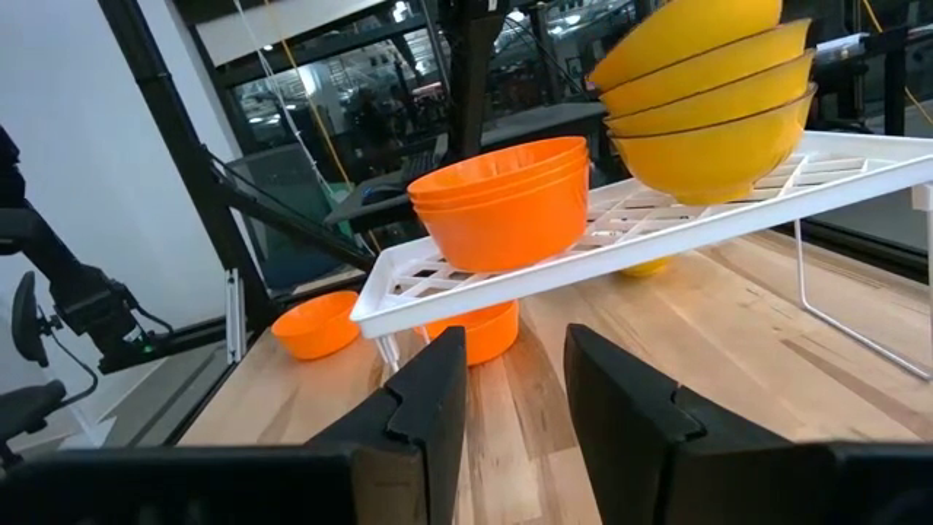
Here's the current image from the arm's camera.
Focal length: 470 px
The lateral move that lines the hand up with the white rack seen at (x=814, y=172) is 8.5 in right.
The approach-axis offset between the TCP and the white rack is 8.4 in.
